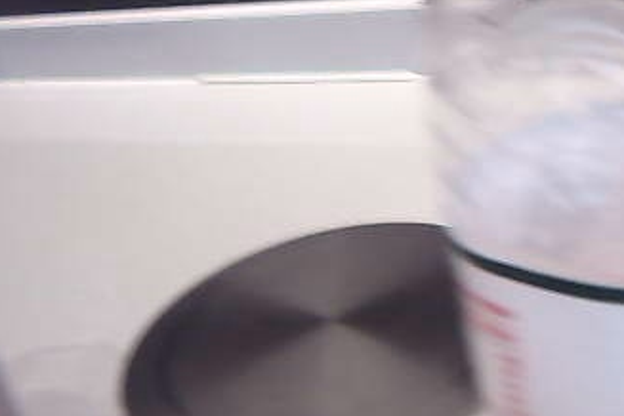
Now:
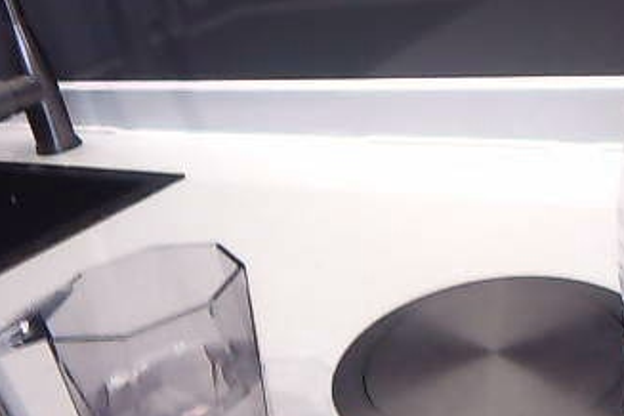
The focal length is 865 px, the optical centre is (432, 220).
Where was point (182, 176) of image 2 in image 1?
out of view
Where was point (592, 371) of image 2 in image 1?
[453, 333]
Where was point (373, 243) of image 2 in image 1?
[194, 196]
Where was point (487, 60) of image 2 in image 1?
out of view
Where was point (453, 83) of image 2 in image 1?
[294, 9]
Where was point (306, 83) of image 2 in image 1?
[124, 18]
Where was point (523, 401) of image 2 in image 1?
[367, 379]
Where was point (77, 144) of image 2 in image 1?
out of view
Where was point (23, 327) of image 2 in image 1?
out of view
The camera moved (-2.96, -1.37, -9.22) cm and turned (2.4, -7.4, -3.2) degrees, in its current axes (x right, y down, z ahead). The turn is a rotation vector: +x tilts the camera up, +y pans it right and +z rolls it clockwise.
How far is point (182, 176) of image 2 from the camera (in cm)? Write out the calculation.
Match in image 1: out of view, so can't triangulate
Estimated depth ≈ 81.1 cm
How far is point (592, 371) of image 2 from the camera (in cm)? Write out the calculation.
Match in image 1: (453, 333)
Lens distortion: small
With the camera's turn undone = (453, 333) rotated by (-2.4, 7.4, 3.2) degrees = (559, 376)
Shift in x = 559 - 592 = -33 px
Pixels from centre = 559 - 432 = 127 px
Depth = (focal length · move right - pixels from centre · move ahead) / shift = (865 · (-2.96) - 127 · (-9.22)) / (-33) = (-2560.4 - (-1170.94)) / (-33) = -1389.46 / (-33) = 42.1 cm
